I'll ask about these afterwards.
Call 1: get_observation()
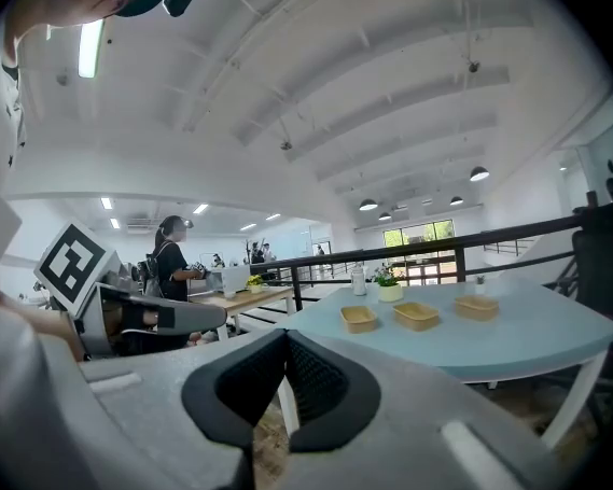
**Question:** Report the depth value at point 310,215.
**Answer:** ~4.88 m

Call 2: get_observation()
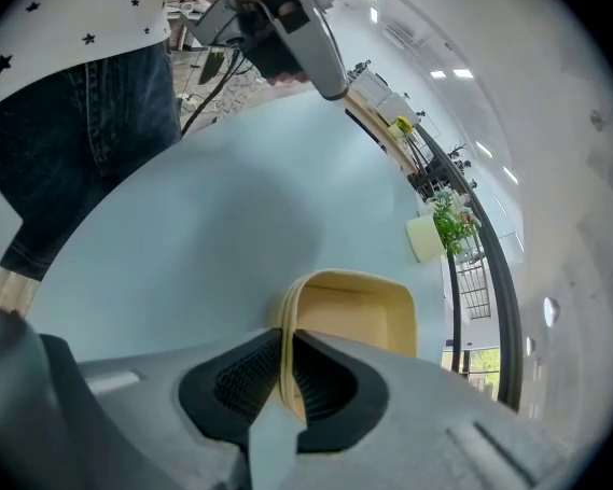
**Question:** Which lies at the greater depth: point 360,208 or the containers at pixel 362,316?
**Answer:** point 360,208

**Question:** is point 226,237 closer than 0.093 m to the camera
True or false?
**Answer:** false

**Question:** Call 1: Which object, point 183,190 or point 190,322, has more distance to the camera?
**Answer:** point 183,190

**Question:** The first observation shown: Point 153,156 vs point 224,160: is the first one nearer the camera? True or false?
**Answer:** true

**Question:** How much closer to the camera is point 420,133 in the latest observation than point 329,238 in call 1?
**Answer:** 4.36 m

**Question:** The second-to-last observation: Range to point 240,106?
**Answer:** ~2.10 m

